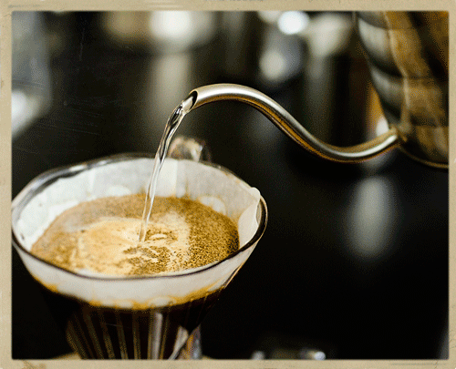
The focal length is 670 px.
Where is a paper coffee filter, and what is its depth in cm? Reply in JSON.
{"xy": [137, 182], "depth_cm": 37.4}
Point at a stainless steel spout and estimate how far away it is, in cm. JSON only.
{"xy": [295, 124], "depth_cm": 33.8}
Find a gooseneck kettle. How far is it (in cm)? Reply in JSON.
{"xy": [394, 83], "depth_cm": 37.3}
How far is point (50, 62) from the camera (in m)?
0.381
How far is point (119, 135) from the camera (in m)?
0.400
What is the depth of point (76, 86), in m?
0.378
